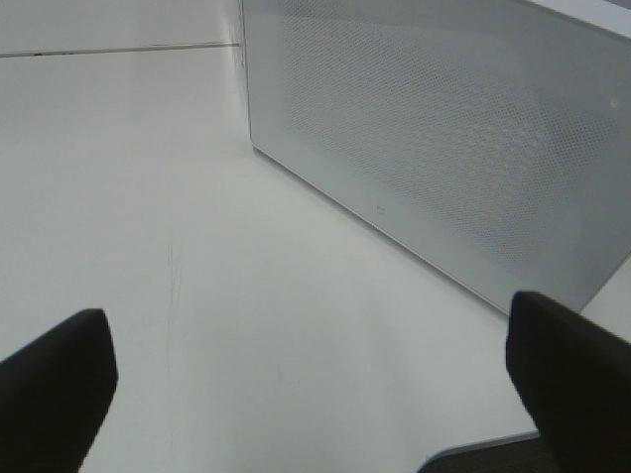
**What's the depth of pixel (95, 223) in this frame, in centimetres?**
45.9

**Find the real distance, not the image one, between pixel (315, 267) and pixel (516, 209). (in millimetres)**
175

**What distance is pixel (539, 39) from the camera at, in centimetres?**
25.8

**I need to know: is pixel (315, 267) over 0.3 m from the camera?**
yes

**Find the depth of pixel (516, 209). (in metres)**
0.335

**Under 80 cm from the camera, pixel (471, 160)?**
yes

